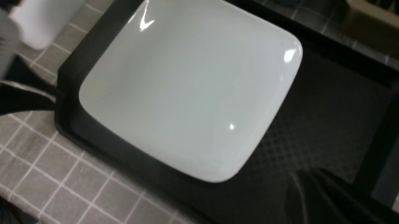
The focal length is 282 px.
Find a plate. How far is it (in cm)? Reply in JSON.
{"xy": [187, 93], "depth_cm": 39.0}
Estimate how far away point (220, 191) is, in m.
0.352
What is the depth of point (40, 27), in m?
0.378
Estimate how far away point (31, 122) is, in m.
0.385
